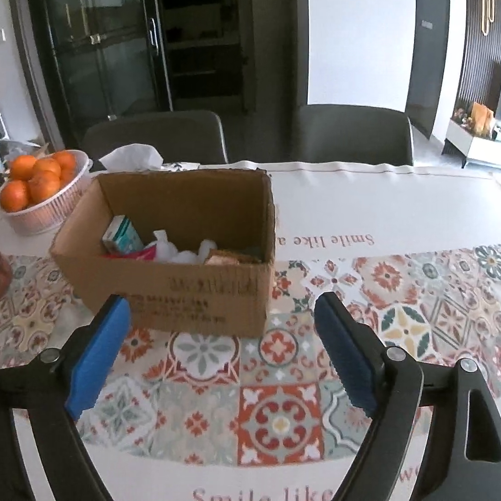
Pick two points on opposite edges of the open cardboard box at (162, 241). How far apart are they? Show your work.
Real span ≈ 20.2 cm
Edge pixels: (157, 330), (167, 173)
Apparent span = sqrt((167 - 157)^2 + (330 - 173)^2) = 157 px
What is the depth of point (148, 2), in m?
1.08
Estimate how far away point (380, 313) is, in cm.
33.5
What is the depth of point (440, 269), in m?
0.37
